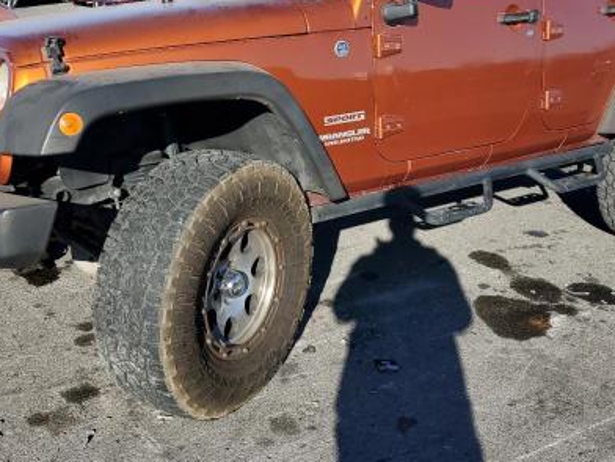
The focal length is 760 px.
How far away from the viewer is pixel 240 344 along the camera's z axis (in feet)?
9.57

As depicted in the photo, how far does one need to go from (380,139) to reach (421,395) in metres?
1.06

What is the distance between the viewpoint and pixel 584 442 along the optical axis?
2705mm

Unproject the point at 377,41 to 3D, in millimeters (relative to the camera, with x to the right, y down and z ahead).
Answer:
(288, -778, 3090)

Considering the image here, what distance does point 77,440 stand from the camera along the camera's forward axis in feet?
8.95

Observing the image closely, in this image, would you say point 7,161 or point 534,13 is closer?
point 7,161

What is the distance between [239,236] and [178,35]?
758mm

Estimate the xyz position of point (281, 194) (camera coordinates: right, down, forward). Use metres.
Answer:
(-0.10, -0.14, 2.86)

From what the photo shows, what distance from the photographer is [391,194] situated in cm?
344

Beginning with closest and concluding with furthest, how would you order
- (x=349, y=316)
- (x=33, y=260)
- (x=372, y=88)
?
(x=33, y=260)
(x=372, y=88)
(x=349, y=316)

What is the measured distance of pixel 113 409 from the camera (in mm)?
2926

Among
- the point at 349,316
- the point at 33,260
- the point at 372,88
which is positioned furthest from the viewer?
the point at 349,316

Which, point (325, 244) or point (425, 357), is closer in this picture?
point (425, 357)

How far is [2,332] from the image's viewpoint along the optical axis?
11.5 feet

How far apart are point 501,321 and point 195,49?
1.95 m

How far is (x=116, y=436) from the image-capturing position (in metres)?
2.76

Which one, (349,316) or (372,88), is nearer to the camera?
(372,88)

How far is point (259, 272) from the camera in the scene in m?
2.98

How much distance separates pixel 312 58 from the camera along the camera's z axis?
294 centimetres

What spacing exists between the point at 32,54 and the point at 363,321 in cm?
193

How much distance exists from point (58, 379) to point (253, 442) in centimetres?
91

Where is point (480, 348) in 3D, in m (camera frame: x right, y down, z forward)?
(0.76, 0.51, 3.38)

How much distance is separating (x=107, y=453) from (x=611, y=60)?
125 inches
